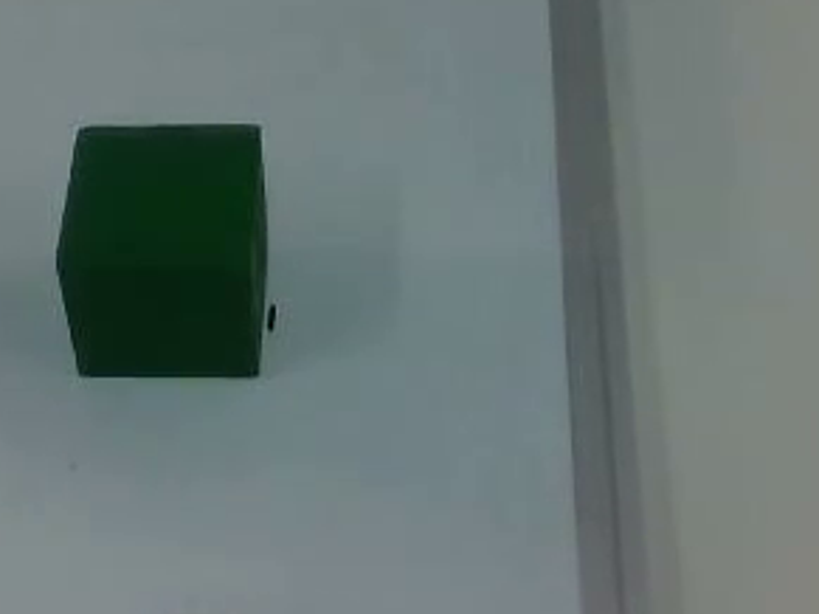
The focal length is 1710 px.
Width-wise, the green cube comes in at fifty-two millimetres.
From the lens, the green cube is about four hundred twenty-two millimetres away.
